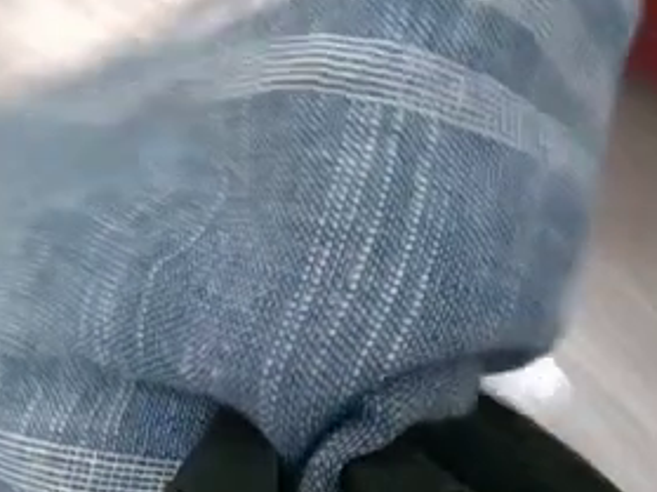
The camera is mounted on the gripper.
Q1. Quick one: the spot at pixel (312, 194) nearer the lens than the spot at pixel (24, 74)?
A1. Yes

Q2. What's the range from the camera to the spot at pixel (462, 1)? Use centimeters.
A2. 10.6

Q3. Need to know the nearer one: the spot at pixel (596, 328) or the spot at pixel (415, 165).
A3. spot at pixel (415, 165)

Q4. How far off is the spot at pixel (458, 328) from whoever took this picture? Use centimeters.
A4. 9.6

